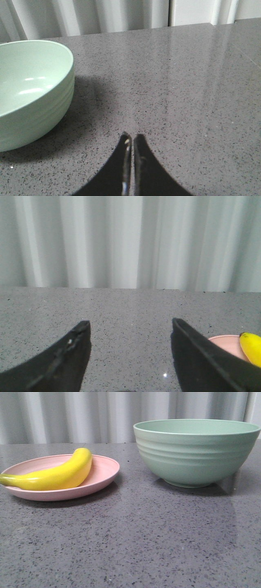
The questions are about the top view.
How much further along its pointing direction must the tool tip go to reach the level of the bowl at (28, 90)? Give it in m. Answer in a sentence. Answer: In the gripper's forward direction, the gap from the tips to the bowl at (28, 90) measures 0.240 metres.
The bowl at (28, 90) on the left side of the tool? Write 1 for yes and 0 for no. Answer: 1
